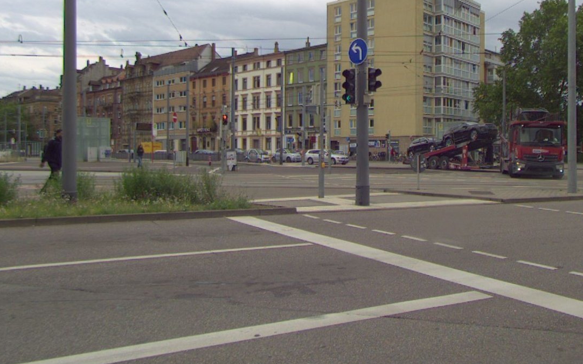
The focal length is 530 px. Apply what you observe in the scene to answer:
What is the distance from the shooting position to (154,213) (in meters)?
9.85

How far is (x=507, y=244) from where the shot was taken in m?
7.74

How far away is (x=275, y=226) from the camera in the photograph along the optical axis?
354 inches

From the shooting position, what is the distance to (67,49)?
1083 centimetres

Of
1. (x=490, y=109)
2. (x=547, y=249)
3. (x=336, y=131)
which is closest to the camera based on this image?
(x=547, y=249)

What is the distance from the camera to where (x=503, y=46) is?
6943 centimetres

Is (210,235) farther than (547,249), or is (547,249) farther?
(210,235)

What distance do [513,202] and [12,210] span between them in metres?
10.9

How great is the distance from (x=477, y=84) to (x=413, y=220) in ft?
209

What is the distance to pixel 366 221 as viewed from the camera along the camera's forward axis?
967 cm

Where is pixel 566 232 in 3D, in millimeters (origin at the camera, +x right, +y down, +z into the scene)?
(4603, 808, 8788)

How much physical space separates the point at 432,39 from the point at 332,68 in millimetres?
15252

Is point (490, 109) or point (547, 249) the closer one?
point (547, 249)

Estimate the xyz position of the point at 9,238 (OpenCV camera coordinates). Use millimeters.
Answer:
(-3891, 741, 7561)

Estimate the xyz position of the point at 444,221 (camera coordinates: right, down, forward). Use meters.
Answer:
(2.83, 0.69, 9.75)

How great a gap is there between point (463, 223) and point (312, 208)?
10.2ft

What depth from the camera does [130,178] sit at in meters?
12.3

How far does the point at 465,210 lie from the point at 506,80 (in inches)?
2358

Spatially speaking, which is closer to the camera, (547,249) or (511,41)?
(547,249)

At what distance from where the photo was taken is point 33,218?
896 centimetres

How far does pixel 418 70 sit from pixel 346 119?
12.8 m

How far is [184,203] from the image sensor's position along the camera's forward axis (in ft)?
35.7

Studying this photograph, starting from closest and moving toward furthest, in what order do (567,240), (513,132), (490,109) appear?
1. (567,240)
2. (513,132)
3. (490,109)
